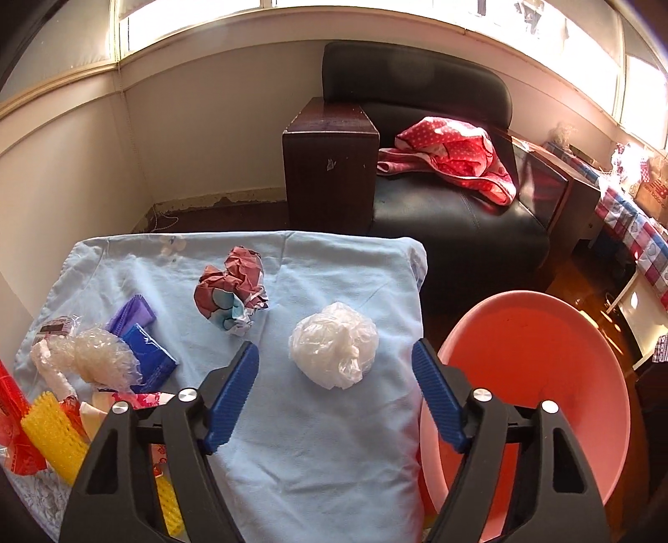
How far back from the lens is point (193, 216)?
122.7 centimeters.
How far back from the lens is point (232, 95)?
86.0 centimeters.
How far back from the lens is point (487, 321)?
18.4 centimeters.
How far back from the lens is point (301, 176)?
47.2 centimeters.
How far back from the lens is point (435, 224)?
56.1 centimeters.
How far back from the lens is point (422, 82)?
71.7 centimeters.
